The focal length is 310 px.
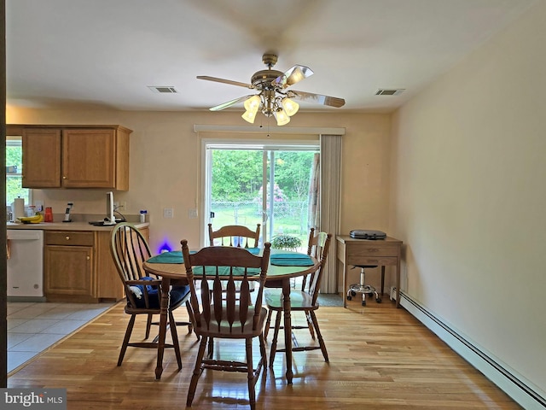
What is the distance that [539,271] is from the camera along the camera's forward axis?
1.73 meters

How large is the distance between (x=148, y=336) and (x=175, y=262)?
35.7 inches

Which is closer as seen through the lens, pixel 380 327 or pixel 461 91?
pixel 461 91

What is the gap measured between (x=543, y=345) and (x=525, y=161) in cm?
104

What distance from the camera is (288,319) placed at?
2.11 meters

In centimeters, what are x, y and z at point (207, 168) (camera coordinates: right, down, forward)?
(-87, -49, 413)

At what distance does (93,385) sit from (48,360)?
22.7 inches

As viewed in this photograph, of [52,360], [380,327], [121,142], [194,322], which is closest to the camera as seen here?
[194,322]

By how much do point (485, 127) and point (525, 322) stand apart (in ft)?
4.29

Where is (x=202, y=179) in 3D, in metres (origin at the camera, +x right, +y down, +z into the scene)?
(-0.93, -0.33, 4.07)

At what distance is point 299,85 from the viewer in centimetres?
313

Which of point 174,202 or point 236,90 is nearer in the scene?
point 236,90

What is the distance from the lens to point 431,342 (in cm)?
267

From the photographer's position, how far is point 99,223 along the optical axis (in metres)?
3.68

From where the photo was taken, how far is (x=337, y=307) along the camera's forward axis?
3486mm

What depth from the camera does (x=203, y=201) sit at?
408 centimetres

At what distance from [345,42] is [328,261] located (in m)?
2.62

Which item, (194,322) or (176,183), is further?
(176,183)

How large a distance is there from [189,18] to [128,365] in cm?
244

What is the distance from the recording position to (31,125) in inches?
146

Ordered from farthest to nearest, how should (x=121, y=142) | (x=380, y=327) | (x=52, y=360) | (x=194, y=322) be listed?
(x=121, y=142) > (x=380, y=327) > (x=52, y=360) > (x=194, y=322)

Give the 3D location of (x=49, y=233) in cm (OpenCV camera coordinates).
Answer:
(-254, 32, 350)

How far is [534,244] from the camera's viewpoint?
176 centimetres
